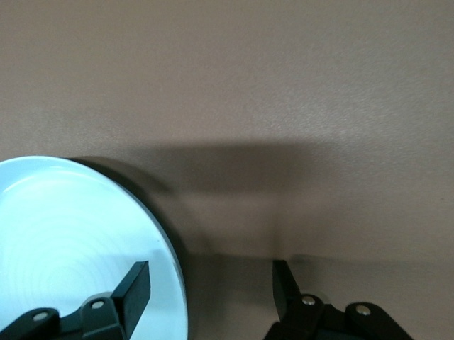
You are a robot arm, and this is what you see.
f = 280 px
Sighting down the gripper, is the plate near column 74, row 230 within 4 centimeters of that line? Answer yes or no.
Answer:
No
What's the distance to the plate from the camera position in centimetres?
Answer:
Roughly 17.3 centimeters
